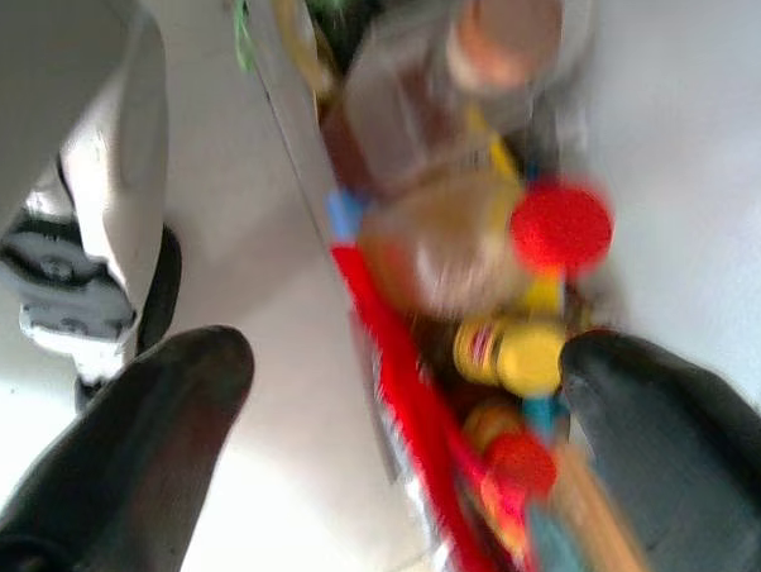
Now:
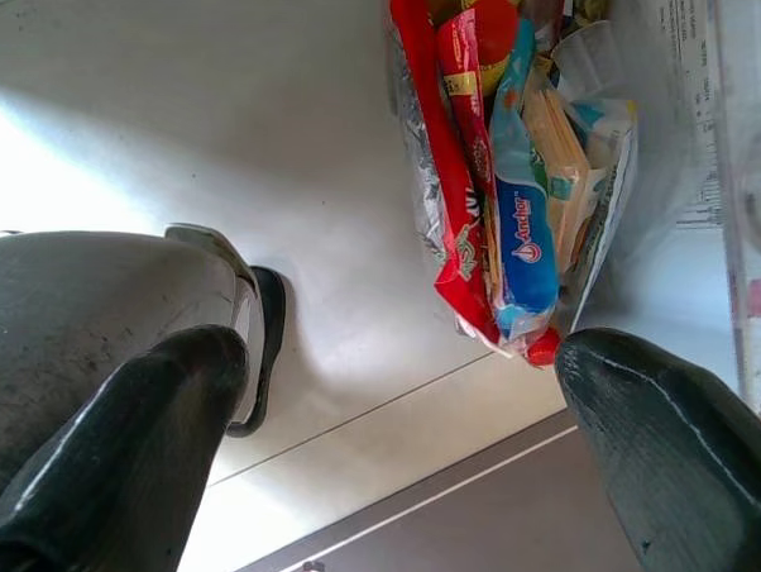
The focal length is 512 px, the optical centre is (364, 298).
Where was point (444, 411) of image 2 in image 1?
out of view
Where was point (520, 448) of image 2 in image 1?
out of view
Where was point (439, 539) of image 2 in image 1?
out of view
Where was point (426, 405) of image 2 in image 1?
out of view
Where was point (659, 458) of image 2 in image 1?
on the gripper
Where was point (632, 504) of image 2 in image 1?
on the gripper
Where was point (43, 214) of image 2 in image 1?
out of view
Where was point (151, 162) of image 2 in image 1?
out of view
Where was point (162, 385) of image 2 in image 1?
on the gripper
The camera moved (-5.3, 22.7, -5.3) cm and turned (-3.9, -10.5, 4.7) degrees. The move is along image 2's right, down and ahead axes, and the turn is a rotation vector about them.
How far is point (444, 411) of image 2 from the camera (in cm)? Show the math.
In image 1: out of view, so can't triangulate
Depth ≈ 63.0 cm
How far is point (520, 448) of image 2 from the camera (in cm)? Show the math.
In image 1: out of view, so can't triangulate
Depth ≈ 65.2 cm
